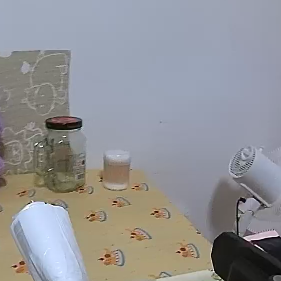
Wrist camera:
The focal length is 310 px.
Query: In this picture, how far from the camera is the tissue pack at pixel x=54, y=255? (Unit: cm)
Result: 11.4 centimeters
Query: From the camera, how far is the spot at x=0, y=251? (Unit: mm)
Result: 379 millimeters
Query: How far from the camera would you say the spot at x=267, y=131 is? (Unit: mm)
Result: 936 millimeters
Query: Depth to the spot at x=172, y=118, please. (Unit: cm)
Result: 79.0 centimeters
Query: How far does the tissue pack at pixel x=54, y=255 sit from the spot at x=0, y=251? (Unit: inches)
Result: 12.9 inches
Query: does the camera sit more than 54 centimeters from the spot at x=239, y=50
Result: yes
